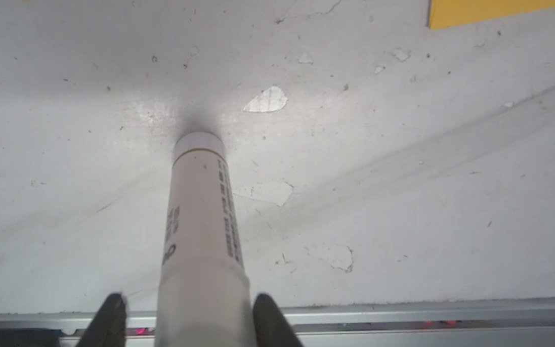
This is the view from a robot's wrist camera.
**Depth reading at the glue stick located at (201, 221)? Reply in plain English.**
The glue stick located at (201, 221) sits about 106 millimeters away.

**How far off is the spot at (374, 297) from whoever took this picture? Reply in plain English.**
It's about 234 millimeters away.

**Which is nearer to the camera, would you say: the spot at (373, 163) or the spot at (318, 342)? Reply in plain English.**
The spot at (373, 163) is nearer the lens.

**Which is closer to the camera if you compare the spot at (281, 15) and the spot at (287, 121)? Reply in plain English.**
That would be the spot at (281, 15).

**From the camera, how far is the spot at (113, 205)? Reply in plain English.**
The spot at (113, 205) sits about 163 millimeters away.

